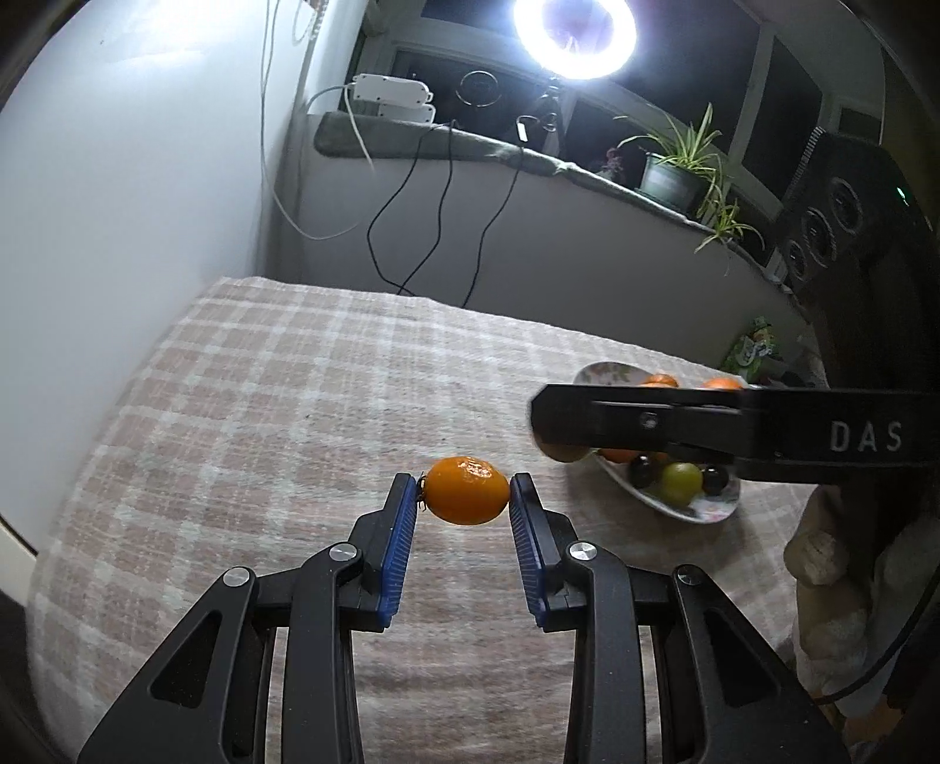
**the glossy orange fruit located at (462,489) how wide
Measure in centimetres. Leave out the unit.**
2.9

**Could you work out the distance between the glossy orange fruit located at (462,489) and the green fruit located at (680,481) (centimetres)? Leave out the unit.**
17.9

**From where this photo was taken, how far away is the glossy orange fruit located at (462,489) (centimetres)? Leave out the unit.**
11.2

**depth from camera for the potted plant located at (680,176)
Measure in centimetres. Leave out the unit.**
58.1

